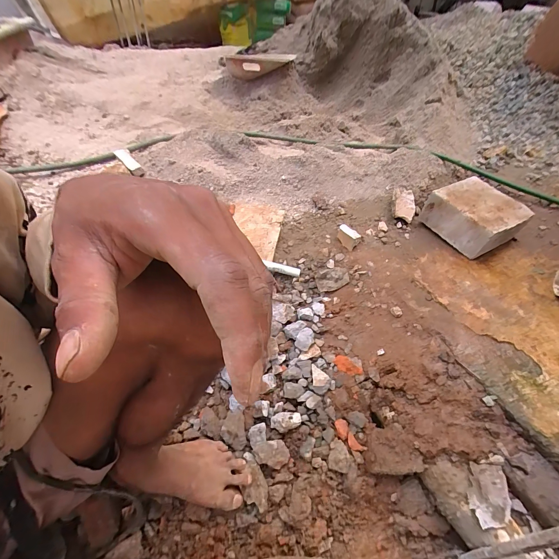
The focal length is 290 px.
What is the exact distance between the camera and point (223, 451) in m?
0.53

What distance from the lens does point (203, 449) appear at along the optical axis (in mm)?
521

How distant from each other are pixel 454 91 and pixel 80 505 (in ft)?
6.26

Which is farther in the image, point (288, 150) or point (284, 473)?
point (288, 150)

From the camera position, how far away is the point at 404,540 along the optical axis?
0.53 meters

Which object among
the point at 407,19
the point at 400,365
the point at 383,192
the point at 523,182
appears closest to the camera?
the point at 400,365

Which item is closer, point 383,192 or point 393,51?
point 383,192

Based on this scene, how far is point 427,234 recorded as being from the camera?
35.02 inches

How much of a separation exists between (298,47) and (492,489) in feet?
7.59

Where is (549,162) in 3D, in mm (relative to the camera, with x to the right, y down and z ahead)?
(1165, -505, 1253)

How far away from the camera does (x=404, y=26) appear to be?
145.7 centimetres

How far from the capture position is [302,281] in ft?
2.56

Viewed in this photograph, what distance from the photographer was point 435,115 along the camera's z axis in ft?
3.83

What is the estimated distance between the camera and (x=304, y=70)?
161.6 centimetres

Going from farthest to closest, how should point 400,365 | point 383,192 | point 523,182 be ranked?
point 523,182, point 383,192, point 400,365

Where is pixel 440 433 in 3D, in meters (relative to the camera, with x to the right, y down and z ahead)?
(0.303, 0.289, 0.544)

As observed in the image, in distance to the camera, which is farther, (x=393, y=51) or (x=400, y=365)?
(x=393, y=51)

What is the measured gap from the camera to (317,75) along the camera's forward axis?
1.64m

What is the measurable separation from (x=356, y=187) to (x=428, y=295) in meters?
0.42

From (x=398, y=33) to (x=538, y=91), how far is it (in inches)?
33.13

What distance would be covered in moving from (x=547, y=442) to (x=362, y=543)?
367mm

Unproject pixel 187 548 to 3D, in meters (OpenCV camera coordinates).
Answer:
(-0.149, 0.435, 0.468)

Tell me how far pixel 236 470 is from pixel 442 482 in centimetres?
36.6
